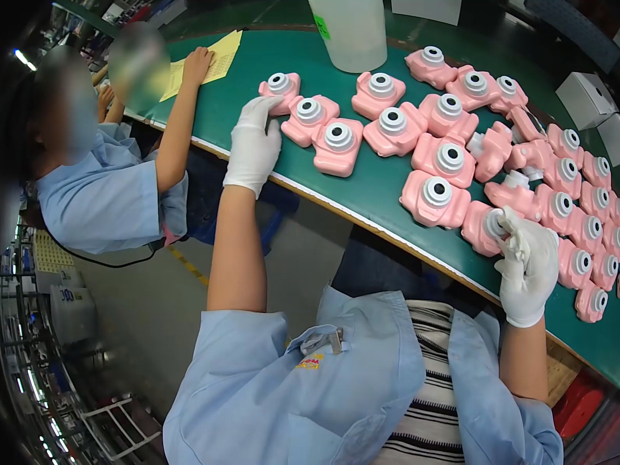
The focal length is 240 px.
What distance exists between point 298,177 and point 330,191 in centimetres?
5.3

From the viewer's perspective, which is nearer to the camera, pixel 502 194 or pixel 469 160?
pixel 502 194

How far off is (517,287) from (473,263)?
0.088 m

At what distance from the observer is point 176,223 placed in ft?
1.953

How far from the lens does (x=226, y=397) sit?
0.482 feet

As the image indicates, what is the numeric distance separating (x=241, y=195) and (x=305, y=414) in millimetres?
264

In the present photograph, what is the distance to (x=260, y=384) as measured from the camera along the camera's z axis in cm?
16.9

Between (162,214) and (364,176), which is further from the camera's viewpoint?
(162,214)

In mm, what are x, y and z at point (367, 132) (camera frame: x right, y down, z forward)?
(73, -131, 286)

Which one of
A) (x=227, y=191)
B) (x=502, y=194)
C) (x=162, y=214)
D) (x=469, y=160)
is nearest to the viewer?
(x=502, y=194)

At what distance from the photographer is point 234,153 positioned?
0.310 m

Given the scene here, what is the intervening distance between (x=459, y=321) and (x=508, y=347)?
89 millimetres

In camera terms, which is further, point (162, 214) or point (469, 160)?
point (162, 214)

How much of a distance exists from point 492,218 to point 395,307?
176 mm

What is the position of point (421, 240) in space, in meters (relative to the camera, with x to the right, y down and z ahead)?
(0.140, 0.009, 0.275)

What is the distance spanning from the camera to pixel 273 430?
0.424 ft

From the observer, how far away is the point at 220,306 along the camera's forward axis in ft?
1.015

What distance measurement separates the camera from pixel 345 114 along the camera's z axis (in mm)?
313

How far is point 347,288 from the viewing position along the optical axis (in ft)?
1.527

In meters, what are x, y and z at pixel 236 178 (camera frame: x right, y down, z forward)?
(-0.099, -0.073, 0.305)

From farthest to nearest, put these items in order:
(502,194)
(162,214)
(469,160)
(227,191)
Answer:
1. (162,214)
2. (227,191)
3. (469,160)
4. (502,194)

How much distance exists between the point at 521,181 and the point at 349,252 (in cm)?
36.8

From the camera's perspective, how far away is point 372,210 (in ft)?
0.972
